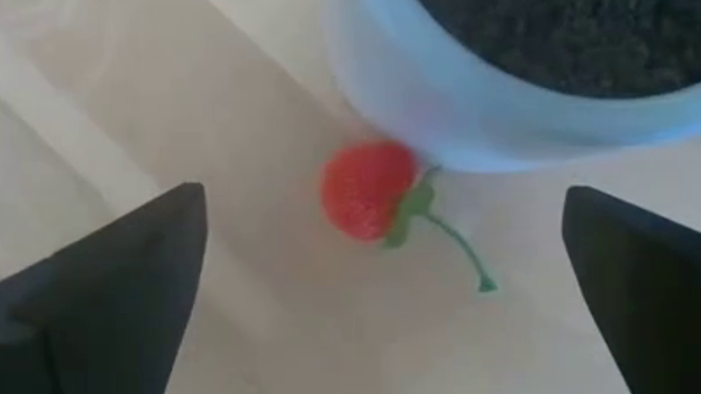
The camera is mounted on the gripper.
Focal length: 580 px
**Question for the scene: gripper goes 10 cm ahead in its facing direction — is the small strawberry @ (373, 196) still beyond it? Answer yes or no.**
No.

